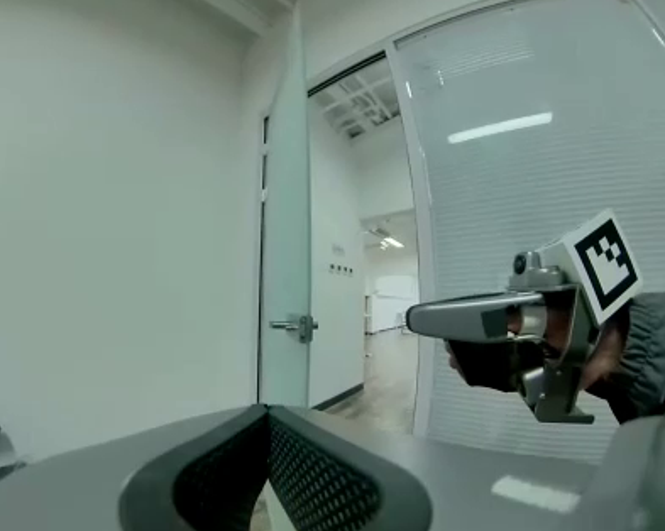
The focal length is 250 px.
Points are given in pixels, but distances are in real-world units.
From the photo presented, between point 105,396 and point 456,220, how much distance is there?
163.1 cm

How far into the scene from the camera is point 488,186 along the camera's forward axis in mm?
853

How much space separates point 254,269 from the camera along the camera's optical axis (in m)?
1.407

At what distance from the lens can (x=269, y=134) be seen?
4.960 feet

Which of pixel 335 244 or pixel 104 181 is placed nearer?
pixel 104 181

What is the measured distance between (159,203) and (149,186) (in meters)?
0.106

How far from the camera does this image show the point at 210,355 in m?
1.278

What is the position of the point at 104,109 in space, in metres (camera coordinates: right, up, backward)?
(-1.107, 0.866, -0.880)

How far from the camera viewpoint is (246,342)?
1373 millimetres

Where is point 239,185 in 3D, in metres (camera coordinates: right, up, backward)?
(-0.586, 0.539, -1.562)

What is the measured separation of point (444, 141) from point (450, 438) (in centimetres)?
106.2

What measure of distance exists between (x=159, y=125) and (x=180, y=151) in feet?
0.634

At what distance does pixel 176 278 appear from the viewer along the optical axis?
3.836 ft

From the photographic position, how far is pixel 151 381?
97.2 cm

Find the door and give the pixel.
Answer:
(288, 232)

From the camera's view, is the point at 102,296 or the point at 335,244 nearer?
the point at 102,296

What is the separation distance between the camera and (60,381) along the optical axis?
61.4 cm

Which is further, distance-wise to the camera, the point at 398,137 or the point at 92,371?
the point at 398,137
